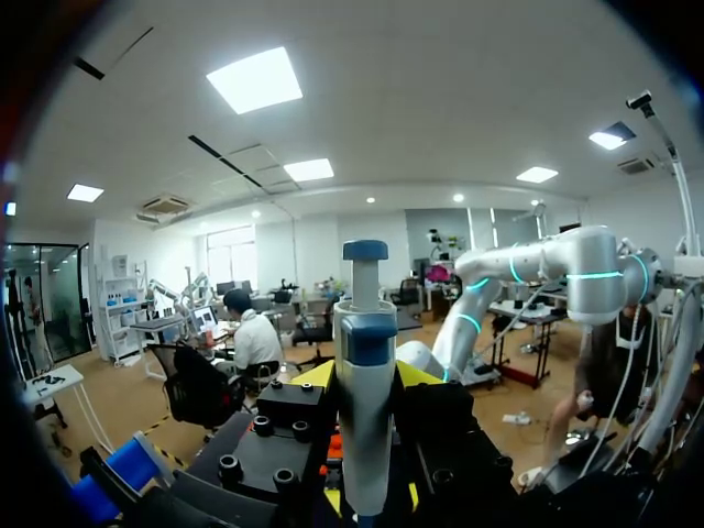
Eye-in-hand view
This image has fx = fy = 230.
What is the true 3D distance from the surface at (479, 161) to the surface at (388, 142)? Around 1.44 m
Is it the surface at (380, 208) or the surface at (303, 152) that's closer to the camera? The surface at (303, 152)
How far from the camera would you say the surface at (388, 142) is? Around 2.38 m
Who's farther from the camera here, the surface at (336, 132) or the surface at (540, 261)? The surface at (336, 132)
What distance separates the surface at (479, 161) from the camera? Around 2.79 m
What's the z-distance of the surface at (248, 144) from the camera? Around 1.97 m
